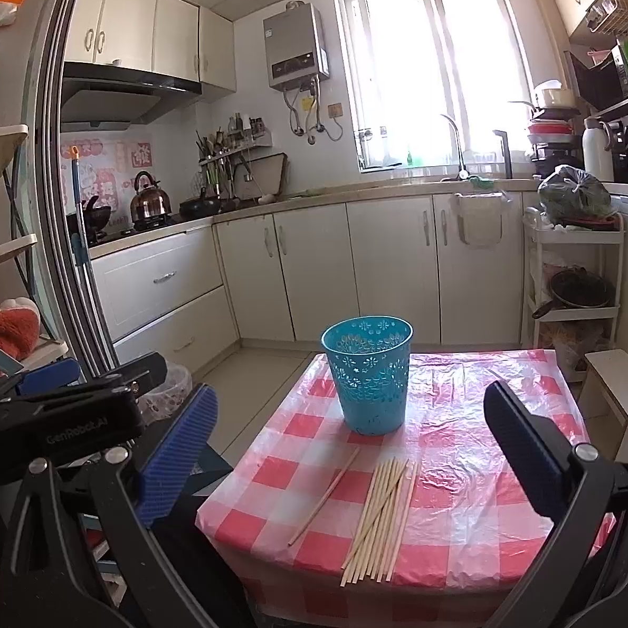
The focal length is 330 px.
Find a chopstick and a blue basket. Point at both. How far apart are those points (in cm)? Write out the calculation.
Chopstick: pixel (351, 459), depth ≈ 43.1 cm
Blue basket: pixel (369, 367), depth ≈ 42.8 cm
Difference across the image ≈ 14.6 cm
Depth difference = 43.1 − 42.8 = 0.3 cm
Distance = √(difference across the image² + depth difference²) = √(14.6² + 0.3²) = 14.6 cm
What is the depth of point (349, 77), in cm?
164.9
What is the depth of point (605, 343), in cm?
96.7
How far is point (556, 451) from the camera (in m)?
0.070
